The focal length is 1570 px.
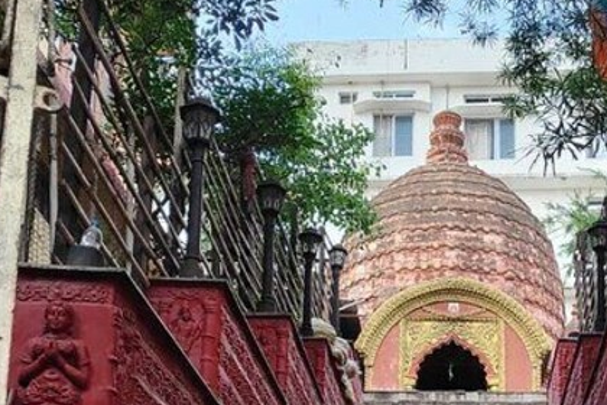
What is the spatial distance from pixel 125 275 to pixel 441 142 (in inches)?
839

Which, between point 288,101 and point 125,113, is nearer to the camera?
point 125,113

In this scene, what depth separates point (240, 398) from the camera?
8.17 meters

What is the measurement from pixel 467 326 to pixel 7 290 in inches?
722

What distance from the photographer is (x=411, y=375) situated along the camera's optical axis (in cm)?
2120

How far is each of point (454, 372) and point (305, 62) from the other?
25.4 ft

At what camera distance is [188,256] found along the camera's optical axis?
7873 millimetres

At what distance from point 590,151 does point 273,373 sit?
2.81 metres

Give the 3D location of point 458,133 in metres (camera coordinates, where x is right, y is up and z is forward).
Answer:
(2.65, 1.17, 26.79)

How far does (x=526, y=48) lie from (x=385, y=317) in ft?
39.9

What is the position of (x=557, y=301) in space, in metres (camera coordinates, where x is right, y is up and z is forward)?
(3.91, -1.53, 24.08)

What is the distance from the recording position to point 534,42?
9.69 metres

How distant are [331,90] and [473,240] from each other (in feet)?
41.5

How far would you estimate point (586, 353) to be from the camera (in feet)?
37.4

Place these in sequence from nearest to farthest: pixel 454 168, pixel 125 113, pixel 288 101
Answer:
pixel 125 113
pixel 288 101
pixel 454 168

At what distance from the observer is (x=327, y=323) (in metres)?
14.5

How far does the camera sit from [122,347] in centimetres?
555

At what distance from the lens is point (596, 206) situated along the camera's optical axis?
32.0 metres

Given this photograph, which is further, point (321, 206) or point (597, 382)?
point (321, 206)

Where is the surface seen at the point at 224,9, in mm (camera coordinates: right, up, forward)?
(-460, 1133, 9322)

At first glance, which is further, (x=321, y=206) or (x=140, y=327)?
(x=321, y=206)

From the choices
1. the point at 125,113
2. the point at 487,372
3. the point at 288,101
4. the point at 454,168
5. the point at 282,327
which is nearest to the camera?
the point at 125,113

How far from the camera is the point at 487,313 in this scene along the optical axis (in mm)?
21770
